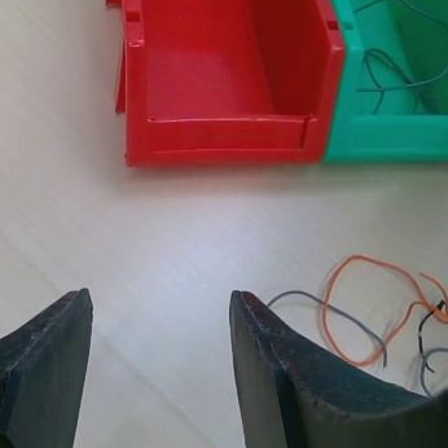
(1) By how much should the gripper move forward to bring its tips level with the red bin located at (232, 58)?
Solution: 24.5cm
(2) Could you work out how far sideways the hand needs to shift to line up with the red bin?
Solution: 4.4cm right
